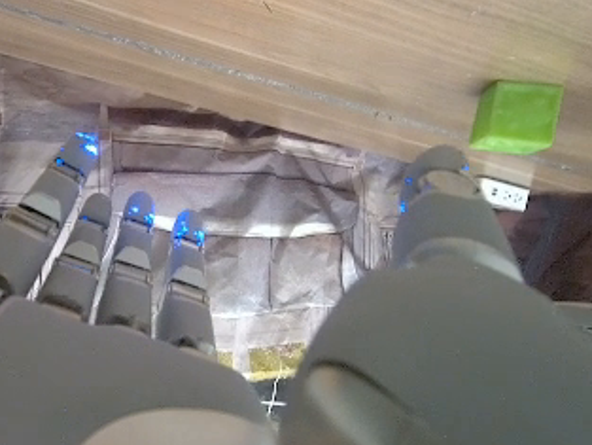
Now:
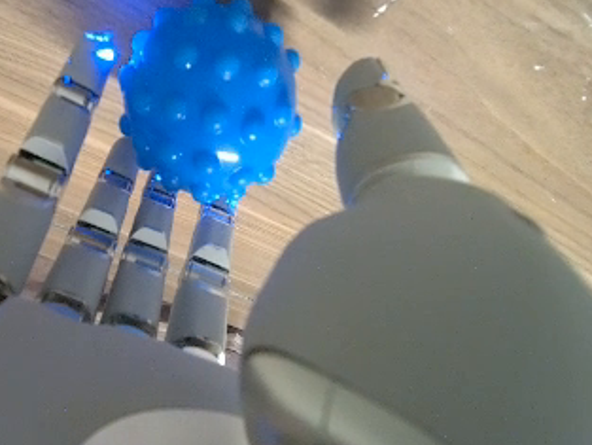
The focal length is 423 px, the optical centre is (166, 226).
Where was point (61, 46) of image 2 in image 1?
out of view
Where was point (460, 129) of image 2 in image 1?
out of view
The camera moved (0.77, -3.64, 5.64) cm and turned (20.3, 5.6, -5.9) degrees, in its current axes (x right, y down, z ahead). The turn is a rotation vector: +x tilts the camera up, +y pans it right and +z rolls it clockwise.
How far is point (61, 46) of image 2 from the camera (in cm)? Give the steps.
Same point in image 1: out of view, so can't triangulate
Depth by eye ≈ 19.3 cm
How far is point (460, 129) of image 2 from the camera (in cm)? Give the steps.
Same point in image 1: out of view, so can't triangulate
Depth by eye ≈ 16.5 cm
